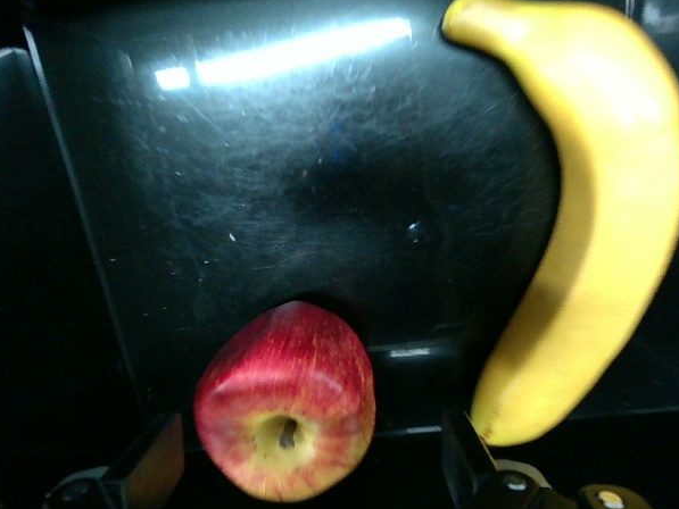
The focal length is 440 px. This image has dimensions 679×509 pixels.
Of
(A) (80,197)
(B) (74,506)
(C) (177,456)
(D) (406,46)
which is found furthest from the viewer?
(A) (80,197)

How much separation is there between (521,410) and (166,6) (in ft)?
0.719

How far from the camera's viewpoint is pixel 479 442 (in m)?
0.125

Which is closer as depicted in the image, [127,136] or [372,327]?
[127,136]

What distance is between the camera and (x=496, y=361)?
7.84 inches

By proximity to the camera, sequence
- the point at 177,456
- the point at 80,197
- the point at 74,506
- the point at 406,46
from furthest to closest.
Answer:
1. the point at 80,197
2. the point at 406,46
3. the point at 177,456
4. the point at 74,506

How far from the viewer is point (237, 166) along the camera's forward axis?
0.189 m

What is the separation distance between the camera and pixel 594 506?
0.093m

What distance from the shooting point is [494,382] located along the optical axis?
0.639 feet

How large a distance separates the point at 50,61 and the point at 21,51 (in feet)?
0.033

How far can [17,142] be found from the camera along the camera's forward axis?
6.73 inches

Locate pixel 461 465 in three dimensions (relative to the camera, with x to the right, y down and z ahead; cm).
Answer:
(3.4, 6.0, 12.3)

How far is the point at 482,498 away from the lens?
0.324ft

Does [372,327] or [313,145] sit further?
[372,327]

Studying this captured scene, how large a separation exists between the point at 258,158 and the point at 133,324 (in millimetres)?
103

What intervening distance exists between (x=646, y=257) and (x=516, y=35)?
9.3cm

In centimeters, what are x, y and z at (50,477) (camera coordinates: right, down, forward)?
(-11.3, 8.7, 17.1)

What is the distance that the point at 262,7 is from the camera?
16.9 centimetres

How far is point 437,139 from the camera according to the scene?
18.4 centimetres

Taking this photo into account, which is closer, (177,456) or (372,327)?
(177,456)

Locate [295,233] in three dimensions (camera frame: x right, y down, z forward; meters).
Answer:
(-0.020, -0.009, 0.198)

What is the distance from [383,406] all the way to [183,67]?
183 millimetres

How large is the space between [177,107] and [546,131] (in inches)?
6.04
